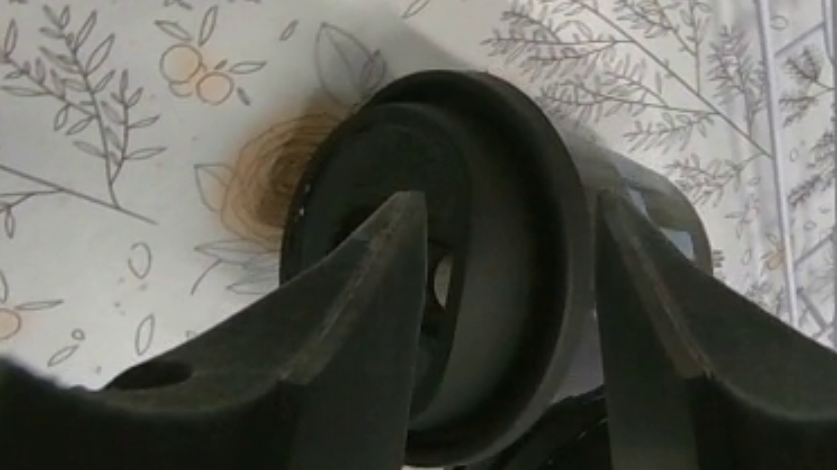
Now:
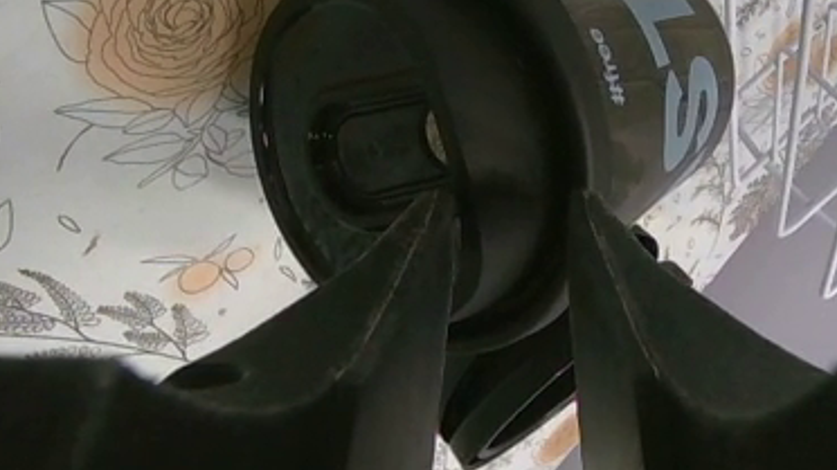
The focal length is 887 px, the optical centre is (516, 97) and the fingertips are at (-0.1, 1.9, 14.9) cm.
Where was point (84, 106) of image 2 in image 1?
[216, 245]
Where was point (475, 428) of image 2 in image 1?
out of view
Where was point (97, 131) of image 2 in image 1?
[224, 265]
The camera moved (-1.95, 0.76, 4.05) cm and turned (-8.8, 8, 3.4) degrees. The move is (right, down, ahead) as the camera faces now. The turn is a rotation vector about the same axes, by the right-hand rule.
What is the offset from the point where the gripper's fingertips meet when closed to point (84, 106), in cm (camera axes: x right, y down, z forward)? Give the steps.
In image 1: (216, 245)
Lens distortion: small
Without the rotation = (216, 245) rotated by (8.8, -8, -3.4) degrees = (82, 134)
Parallax in y = 134 − 106 = 28 px
Pixels from centre = 134 − 97 = 37 px
Depth = (focal length × move down − pixels from centre × move ahead) / parallax = (887 × 0.76 − 37 × 4.05) / 28 = (674.12 − 149.85) / 28 = 524.27 / 28 = 18.7 cm
Right of the camera = (x − centre x) × depth / focal length = (84 − 516) × 18.7 / 887 = -9.1 cm
Down from the camera = (y − centre y) × depth / focal length = (106 − 97) × 18.7 / 887 = 0.2 cm
From the fingertips = (right, down, depth) − fingertips = (-9.1, 0.2, 18.7) − (-0.1, 1.9, 14.9) = (-9.0, -1.7, 3.8) cm
If I closed now, would that point be between the fingertips? no
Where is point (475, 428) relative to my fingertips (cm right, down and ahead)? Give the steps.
In image 1: out of view, so can't triangulate
Depth ≈ 25.5 cm
Right of the camera = (x − centre x) × depth / focal length = (475 − 516) × 25.5 / 887 = -1.2 cm
Down from the camera = (y − centre y) × depth / focal length = (428 − 97) × 25.5 / 887 = 9.5 cm
From the fingertips = (right, down, depth) − fingertips = (-1.2, 9.5, 25.5) − (-0.1, 1.9, 14.9) = (-1.1, 7.6, 10.6) cm
If I closed now, would that point be between the fingertips? no
